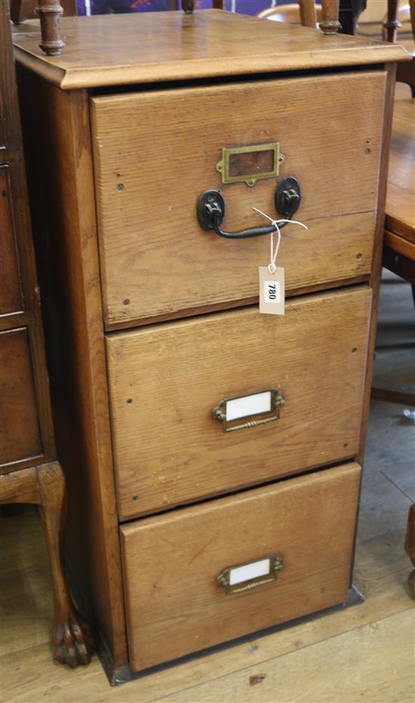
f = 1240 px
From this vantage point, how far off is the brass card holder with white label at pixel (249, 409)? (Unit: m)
1.65 m
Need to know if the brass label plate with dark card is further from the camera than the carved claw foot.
no
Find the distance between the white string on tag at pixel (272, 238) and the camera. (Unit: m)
1.54 m
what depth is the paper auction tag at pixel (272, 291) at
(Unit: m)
1.57 m
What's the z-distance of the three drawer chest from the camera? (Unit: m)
1.55 m
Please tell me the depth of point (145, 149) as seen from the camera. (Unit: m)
1.43 m
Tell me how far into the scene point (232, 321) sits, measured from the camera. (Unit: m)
1.58 m
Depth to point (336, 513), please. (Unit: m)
1.79 m
